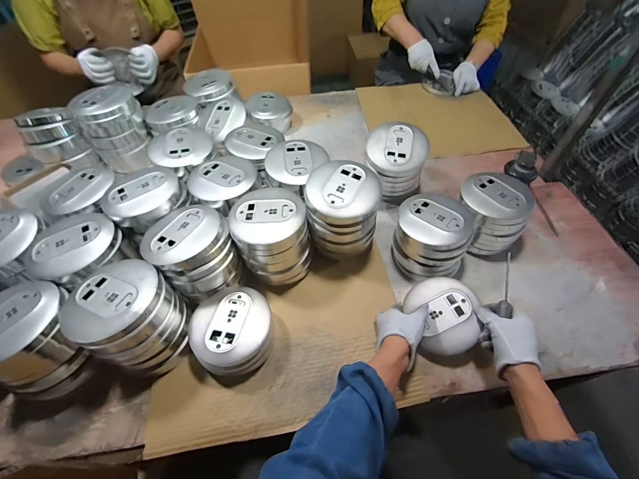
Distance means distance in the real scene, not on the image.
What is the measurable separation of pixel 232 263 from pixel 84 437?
13.53 inches

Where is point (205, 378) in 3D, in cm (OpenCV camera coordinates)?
(-19.5, 23.7, 53.0)

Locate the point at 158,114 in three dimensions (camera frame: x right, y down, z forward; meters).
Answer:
(-0.411, -0.322, 0.780)

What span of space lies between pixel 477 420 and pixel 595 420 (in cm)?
50.2

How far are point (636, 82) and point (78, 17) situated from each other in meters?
1.96

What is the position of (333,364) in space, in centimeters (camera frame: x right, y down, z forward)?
(2.5, 21.7, 52.9)

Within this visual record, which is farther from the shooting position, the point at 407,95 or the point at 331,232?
the point at 407,95

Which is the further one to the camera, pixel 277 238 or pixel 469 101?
pixel 469 101

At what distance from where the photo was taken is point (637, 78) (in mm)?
1081

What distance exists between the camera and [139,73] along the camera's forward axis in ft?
3.28

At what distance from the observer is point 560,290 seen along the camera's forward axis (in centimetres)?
59.0

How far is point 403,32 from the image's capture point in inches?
40.06

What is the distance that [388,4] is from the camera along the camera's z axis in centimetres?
101.0

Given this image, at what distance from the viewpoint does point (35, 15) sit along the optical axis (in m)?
0.94

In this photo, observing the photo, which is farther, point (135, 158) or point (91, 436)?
point (135, 158)

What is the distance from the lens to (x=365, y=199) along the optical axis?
0.53 metres

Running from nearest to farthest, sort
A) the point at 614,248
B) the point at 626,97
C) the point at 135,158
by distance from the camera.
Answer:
the point at 614,248, the point at 135,158, the point at 626,97

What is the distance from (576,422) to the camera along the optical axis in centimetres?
119.8

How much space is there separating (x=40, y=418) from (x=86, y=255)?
0.886 feet

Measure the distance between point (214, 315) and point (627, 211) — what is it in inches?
53.98

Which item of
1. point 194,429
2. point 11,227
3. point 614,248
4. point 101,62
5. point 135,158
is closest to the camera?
point 194,429

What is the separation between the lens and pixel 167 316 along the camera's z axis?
0.49 meters

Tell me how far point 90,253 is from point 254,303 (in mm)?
287
